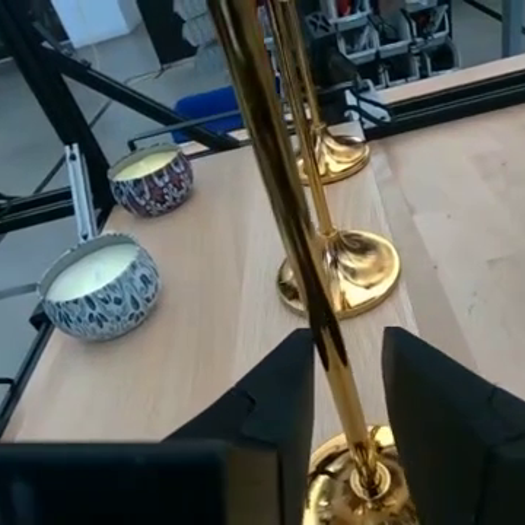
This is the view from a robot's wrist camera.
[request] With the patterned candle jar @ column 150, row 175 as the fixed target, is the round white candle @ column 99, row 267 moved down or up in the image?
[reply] up
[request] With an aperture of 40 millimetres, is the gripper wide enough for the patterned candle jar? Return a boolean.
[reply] false
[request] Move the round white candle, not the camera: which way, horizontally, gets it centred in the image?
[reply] right
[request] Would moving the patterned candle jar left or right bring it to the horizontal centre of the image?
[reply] right
